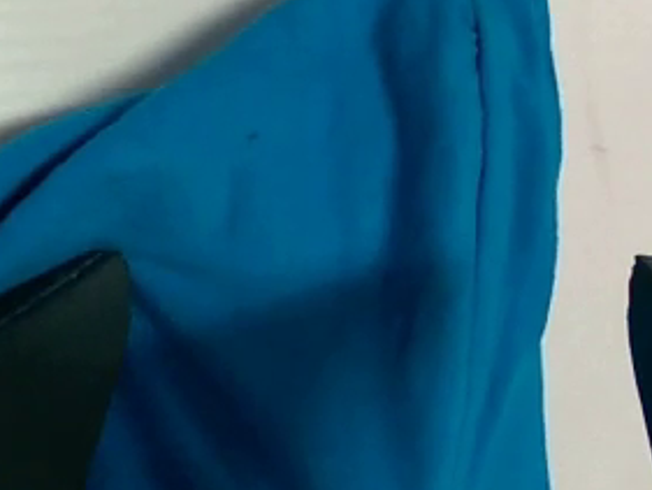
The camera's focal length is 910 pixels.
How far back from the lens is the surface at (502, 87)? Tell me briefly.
The surface at (502, 87) is at a depth of 20.5 cm.

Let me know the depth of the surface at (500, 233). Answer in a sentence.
Seen from the camera, the surface at (500, 233) lies at a depth of 20.9 cm.

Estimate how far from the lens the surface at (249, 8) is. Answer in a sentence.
Looking through the camera, the surface at (249, 8) is about 17.8 cm away.

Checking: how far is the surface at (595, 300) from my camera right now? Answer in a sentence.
From the look of it, the surface at (595, 300) is 27.5 cm from the camera.

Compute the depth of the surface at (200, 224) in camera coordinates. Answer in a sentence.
The z-distance from the camera to the surface at (200, 224) is 16.3 cm.

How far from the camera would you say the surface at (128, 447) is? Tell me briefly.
The surface at (128, 447) sits 15.6 cm from the camera.

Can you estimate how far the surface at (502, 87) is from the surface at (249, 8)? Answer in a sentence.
The vector from the surface at (249, 8) to the surface at (502, 87) has a length of 6.2 cm.

